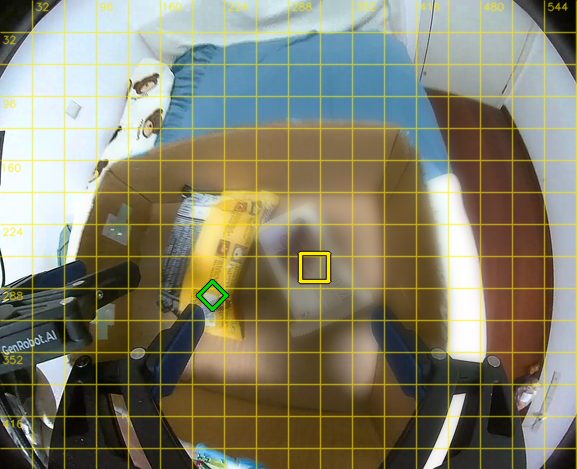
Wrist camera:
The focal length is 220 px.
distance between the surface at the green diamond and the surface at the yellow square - 10 cm
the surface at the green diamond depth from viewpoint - 20 cm
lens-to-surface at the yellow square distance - 20 cm
